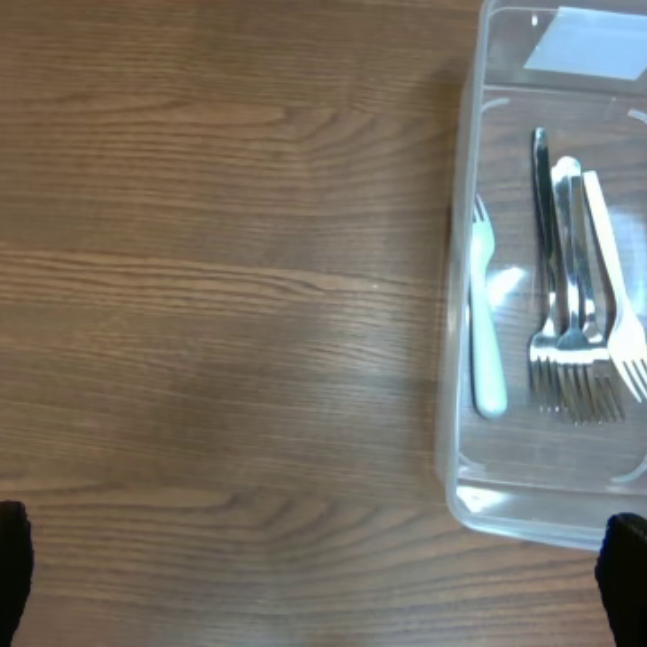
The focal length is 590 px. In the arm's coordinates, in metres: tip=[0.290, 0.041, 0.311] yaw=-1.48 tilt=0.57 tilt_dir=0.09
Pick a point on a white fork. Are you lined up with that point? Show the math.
White fork: pixel (626, 340)
Spot straight below the gripper: (314, 423)
Gap right in the image ≈ 0.217 m
Gap up in the image ≈ 0.061 m
Image right, in the arm's axes = (cos(yaw), sin(yaw)) = (cos(-1.48), sin(-1.48)) = (0.091, -0.996)
Image up, in the arm's axes = (-sin(yaw), cos(yaw)) = (0.996, 0.091)
Move = gap right * image right + gap up * image up = 0.217 * (0.091, -0.996) + 0.061 * (0.996, 0.091) = (0.081, -0.211) m
New position = tip + move = (0.290, 0.041) + (0.081, -0.211) = (0.371, -0.170) m
Distance to move = sqrt(0.081^2 + (-0.211)^2) = 0.226 m
Lined up (within 0.02 m)? 0.226 >= 0.02, so no
